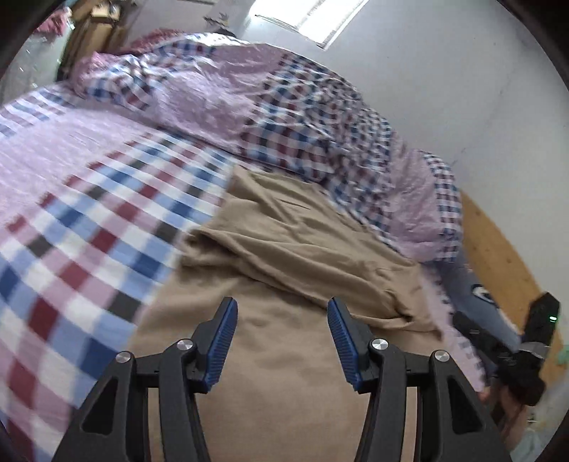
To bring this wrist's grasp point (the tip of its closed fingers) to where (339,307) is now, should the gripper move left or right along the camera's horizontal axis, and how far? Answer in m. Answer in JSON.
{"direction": "right", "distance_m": 0.030}

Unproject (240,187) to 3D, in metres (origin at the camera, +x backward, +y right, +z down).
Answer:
(-0.298, -0.056, -0.084)

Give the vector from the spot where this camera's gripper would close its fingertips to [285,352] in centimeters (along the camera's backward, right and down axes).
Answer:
(-4.0, 0.5, 5.5)

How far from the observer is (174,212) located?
0.752 ft

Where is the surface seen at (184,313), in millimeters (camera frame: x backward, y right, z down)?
(-143, -70, 48)

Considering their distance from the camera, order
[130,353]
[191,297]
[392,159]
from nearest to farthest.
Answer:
1. [130,353]
2. [191,297]
3. [392,159]

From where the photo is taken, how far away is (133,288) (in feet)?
0.464

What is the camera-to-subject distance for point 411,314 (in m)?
0.282

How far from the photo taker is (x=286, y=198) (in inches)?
15.19

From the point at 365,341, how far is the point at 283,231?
21.7 centimetres

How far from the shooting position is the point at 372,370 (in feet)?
0.217

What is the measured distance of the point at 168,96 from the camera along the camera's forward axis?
13.56 inches

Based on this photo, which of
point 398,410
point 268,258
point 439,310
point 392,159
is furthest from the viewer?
point 392,159

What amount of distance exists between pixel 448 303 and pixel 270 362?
771 mm

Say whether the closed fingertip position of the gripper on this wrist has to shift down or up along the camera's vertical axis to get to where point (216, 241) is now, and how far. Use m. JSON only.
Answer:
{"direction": "up", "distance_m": 0.040}

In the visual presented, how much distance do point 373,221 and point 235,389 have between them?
0.618 meters

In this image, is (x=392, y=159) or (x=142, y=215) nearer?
(x=142, y=215)

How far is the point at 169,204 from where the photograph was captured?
23.3 centimetres

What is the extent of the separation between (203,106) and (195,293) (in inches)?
16.82

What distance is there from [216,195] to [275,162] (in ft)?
0.726

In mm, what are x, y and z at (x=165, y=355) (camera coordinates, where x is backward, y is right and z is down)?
(-65, -42, 40)

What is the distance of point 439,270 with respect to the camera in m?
0.781

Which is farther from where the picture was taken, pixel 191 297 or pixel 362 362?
pixel 191 297

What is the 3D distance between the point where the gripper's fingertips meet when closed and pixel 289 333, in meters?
0.074

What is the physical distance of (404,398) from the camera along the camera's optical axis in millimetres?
47

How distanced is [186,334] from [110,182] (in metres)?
0.205

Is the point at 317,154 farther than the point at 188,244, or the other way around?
the point at 317,154
